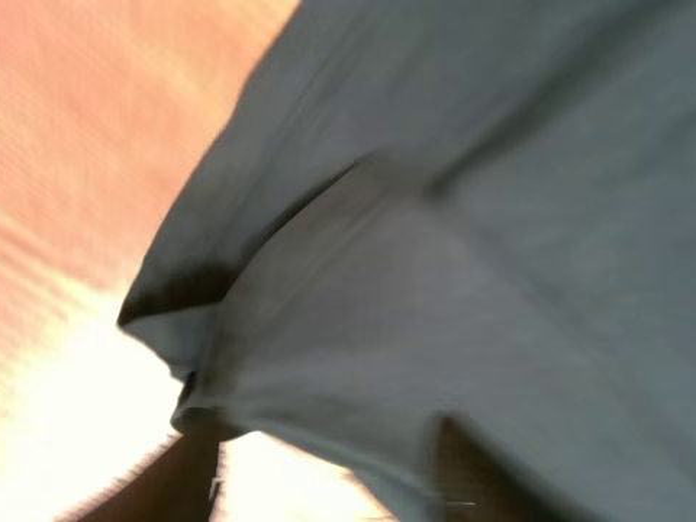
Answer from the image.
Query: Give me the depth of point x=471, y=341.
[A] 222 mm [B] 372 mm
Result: A
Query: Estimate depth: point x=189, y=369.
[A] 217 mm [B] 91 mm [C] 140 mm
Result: A
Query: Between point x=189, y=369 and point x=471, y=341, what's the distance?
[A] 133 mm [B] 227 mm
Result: A
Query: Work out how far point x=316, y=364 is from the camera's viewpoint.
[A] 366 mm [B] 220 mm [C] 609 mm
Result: B
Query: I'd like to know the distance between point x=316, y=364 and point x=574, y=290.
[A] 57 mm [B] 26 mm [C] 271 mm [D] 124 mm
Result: D
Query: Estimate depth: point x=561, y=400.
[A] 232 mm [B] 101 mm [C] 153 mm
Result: A
